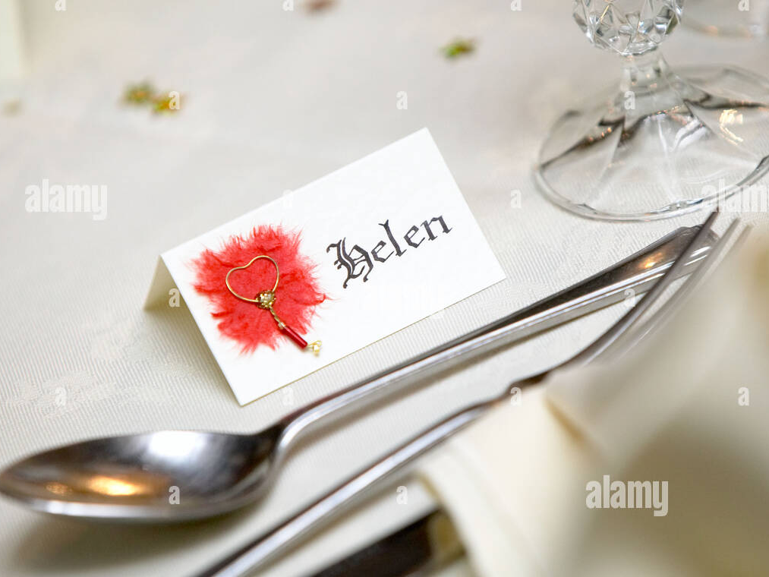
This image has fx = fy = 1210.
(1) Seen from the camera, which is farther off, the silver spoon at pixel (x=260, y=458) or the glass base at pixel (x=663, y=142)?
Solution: The glass base.
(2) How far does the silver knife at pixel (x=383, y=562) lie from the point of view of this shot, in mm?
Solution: 259 mm.
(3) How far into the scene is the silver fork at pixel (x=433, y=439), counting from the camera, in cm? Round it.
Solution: 28 cm.
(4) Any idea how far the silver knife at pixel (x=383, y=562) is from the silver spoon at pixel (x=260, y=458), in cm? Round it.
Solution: 4 cm.
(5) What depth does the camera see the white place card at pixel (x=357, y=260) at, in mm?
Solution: 322 mm.
